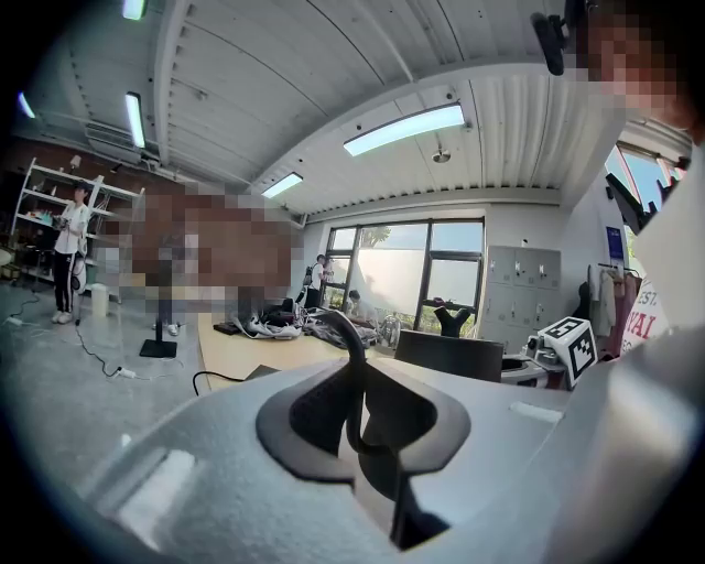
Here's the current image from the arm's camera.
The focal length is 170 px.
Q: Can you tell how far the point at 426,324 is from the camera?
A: 104.2 in.
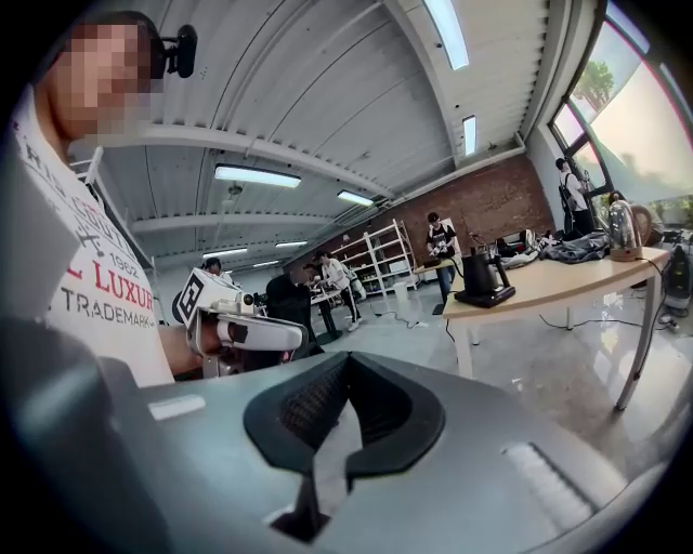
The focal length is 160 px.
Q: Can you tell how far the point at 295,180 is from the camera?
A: 83.2 in.
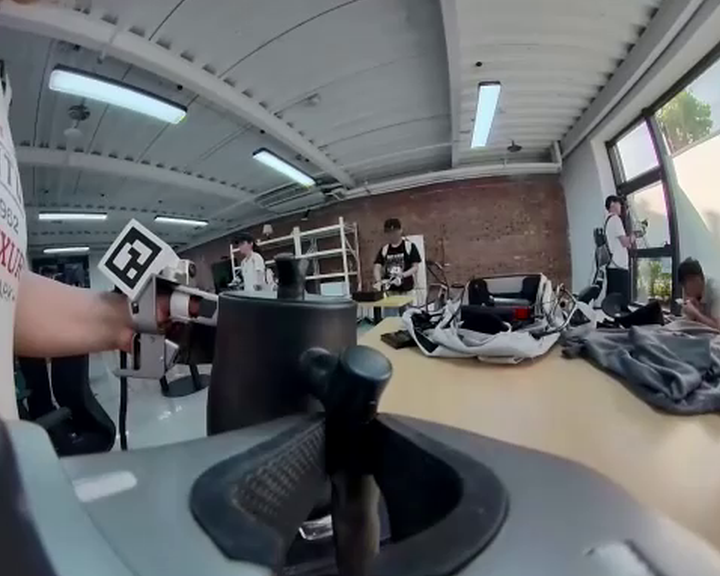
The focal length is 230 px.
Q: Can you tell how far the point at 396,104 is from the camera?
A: 87.4 in.
